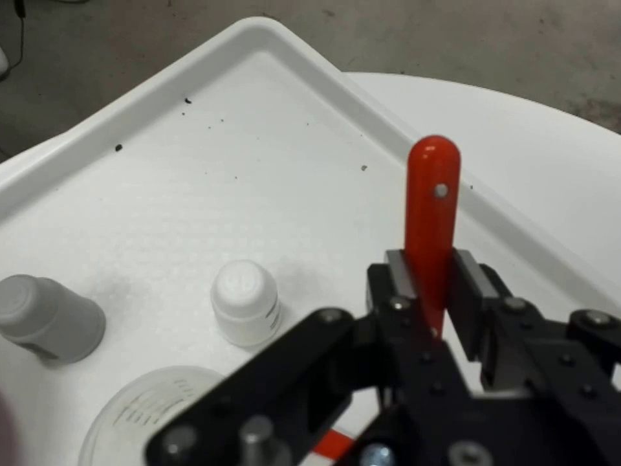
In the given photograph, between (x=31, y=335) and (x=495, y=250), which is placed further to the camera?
(x=495, y=250)

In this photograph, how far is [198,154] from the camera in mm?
390

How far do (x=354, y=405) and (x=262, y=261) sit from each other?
0.120m

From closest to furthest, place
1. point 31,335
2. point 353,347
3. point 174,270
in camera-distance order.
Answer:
point 353,347 → point 31,335 → point 174,270

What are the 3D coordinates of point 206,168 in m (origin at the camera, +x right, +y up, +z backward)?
(-0.083, 0.052, -0.384)

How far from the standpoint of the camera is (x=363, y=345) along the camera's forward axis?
119mm

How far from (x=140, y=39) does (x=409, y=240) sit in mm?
1500

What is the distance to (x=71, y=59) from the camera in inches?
55.29

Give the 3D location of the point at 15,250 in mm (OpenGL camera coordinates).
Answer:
(-211, -12, -354)

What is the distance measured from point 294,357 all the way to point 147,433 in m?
0.145

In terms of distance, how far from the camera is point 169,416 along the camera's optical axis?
0.222 m

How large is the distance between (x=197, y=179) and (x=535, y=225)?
10.29 inches

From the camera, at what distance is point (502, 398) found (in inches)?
3.79

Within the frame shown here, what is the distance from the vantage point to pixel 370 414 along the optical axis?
1.017ft

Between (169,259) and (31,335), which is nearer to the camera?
(31,335)

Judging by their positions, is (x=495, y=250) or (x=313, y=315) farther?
(x=495, y=250)

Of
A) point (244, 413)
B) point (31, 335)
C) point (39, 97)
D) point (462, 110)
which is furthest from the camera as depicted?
point (39, 97)

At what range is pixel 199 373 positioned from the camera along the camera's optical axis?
0.231 meters

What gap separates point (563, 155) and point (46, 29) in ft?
5.057

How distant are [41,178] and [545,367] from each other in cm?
37.1

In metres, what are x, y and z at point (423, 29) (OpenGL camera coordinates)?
(0.364, 0.656, -1.510)

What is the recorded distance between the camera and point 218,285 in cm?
27.3

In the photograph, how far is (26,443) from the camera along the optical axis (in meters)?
0.301
